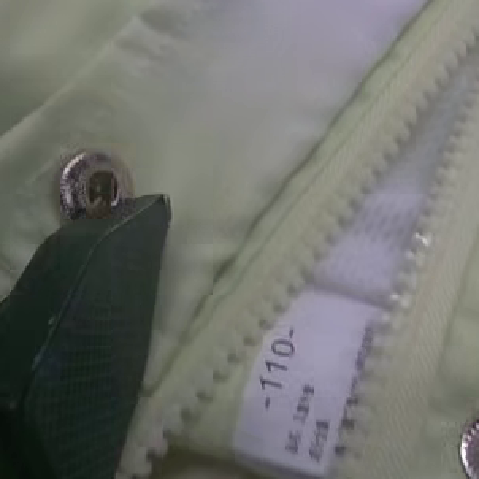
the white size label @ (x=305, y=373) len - 27 mm.
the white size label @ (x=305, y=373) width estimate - 15 mm.
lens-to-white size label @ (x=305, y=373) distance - 90 mm.
